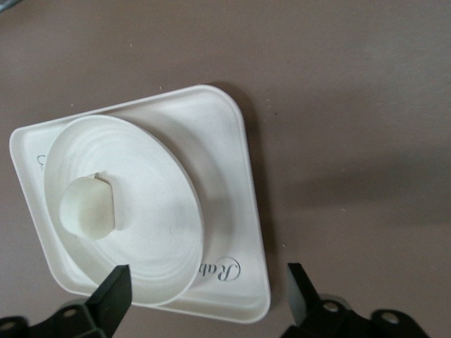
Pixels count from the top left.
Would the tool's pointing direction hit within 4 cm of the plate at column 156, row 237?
no
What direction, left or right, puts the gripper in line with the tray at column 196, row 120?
left
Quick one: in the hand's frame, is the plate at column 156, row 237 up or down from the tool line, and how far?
2.7 cm down
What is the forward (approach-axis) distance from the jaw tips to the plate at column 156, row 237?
12.5 cm
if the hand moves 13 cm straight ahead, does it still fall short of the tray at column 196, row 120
no
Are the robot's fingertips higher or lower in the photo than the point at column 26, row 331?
higher
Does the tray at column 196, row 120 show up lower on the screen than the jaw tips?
no
